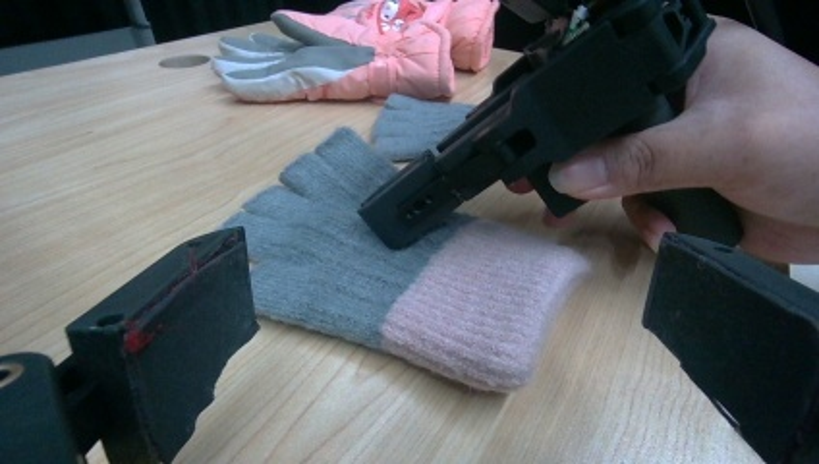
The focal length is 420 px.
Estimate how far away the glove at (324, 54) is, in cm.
36.0
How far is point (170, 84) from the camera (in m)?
0.380
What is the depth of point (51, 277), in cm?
18.0
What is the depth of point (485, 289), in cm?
15.5
